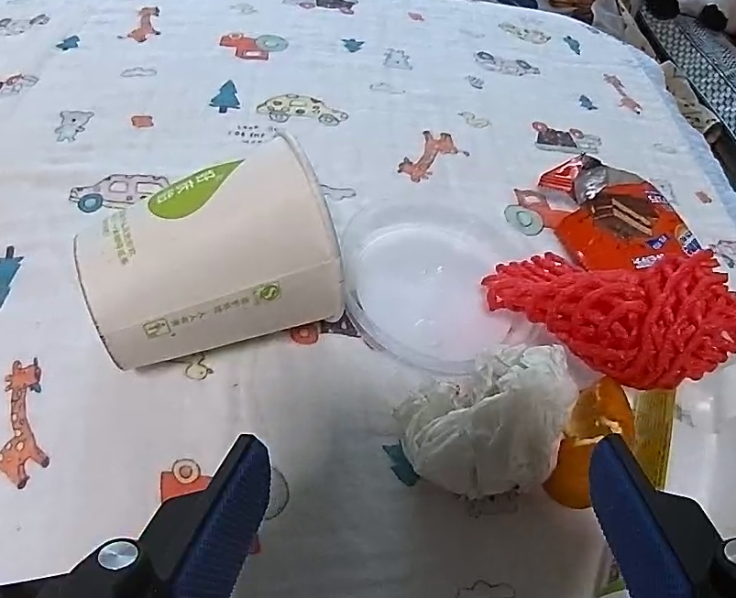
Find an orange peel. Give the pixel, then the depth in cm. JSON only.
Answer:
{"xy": [571, 472], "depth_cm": 18.3}

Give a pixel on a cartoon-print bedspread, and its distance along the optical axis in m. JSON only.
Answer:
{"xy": [80, 61], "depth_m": 0.306}

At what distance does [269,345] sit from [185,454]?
0.183ft

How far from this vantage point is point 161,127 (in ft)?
0.927

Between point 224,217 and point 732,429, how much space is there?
25.4 centimetres

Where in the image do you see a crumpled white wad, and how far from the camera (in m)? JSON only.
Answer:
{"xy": [488, 432], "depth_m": 0.167}

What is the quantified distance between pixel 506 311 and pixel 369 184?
0.312 ft

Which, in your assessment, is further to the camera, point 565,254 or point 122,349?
point 565,254

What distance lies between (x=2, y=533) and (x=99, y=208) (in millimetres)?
152

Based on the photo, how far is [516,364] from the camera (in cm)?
18.1

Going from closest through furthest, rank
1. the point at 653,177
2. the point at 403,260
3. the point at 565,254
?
the point at 403,260
the point at 565,254
the point at 653,177

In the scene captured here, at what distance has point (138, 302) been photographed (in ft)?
0.553

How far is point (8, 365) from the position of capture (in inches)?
7.62

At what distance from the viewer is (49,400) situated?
0.190 metres

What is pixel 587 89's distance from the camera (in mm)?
402

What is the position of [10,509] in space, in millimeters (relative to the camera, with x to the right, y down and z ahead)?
(-130, 74, 162)

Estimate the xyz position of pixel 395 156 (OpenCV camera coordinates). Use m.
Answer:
(0.014, -0.078, 0.302)

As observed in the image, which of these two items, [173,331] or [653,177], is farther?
[653,177]

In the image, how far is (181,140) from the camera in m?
0.279

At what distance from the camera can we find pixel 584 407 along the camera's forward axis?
187 mm
